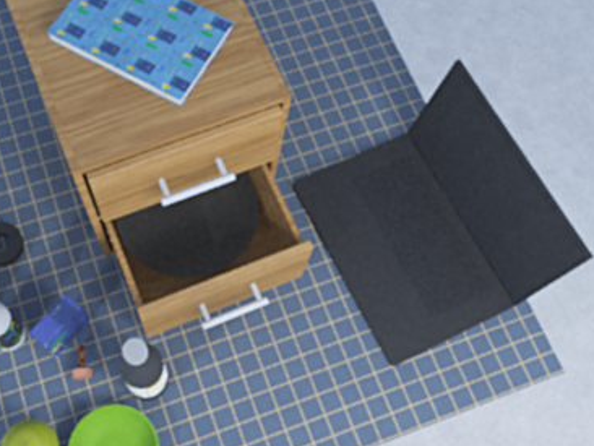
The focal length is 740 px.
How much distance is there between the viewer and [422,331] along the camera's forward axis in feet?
3.851

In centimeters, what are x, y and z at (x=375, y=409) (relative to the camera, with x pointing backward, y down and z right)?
(-113.3, 28.4, 11.9)

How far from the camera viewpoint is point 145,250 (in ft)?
3.779

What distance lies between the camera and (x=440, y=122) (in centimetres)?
120.3

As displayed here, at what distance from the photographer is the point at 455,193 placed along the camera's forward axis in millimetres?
1238

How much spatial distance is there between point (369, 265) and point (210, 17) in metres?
0.475

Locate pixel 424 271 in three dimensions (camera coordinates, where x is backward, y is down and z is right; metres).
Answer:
(-1.210, 0.079, 0.204)

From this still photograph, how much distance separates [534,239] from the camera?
110.5 cm

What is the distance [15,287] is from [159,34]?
47.7 cm

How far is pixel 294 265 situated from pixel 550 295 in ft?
3.944

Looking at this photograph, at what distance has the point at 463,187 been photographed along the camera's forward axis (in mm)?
1212

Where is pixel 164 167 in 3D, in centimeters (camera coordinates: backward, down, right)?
(-94.6, -7.1, -17.1)

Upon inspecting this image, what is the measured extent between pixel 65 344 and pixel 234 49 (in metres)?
0.512

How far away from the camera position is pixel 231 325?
115.4cm

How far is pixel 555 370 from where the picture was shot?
3.899ft

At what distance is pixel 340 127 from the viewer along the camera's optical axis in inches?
51.34
